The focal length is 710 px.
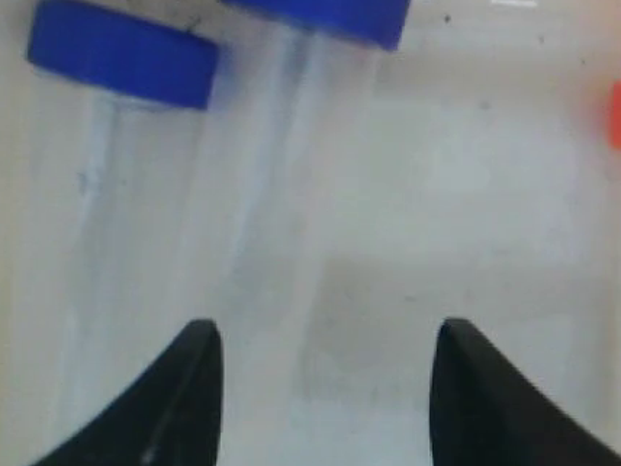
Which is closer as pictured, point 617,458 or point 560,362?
point 617,458

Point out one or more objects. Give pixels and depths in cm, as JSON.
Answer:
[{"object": "blue-capped tube", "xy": [285, 185], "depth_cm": 15.0}]

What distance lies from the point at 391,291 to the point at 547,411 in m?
0.064

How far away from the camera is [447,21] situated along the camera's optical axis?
141mm

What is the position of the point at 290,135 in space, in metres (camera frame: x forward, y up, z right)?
(0.148, 0.020, -0.004)

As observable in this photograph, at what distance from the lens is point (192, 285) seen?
156mm

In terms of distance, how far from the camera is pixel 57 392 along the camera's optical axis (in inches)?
6.33

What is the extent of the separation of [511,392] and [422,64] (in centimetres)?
7.4

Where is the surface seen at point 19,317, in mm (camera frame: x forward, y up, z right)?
(155, -17, -61)

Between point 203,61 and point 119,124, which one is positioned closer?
point 203,61

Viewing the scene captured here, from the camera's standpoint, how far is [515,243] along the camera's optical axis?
14.8cm

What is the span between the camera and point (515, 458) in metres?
0.079

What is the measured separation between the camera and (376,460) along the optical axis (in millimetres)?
158

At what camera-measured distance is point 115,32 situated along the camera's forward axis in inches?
4.66

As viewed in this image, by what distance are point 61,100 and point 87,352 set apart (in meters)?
0.054

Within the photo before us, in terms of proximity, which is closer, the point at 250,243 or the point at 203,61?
the point at 203,61

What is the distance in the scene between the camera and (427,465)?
0.516 ft

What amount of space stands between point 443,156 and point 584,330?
4.7 cm
